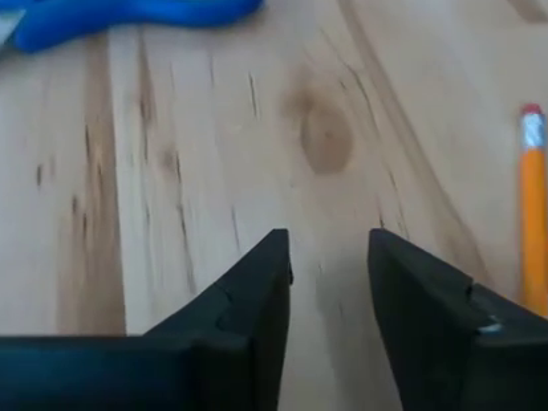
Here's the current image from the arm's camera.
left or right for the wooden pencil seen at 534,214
right
